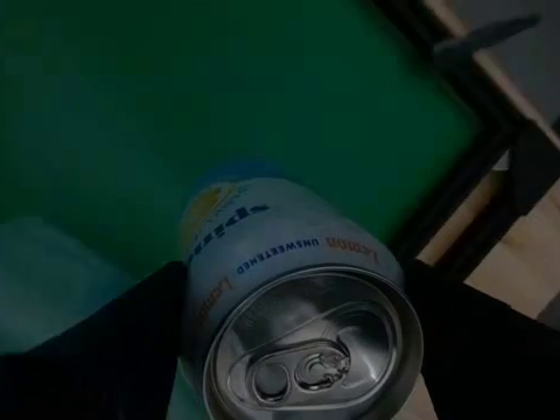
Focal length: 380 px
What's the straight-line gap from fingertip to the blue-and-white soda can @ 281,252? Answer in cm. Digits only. 2.3
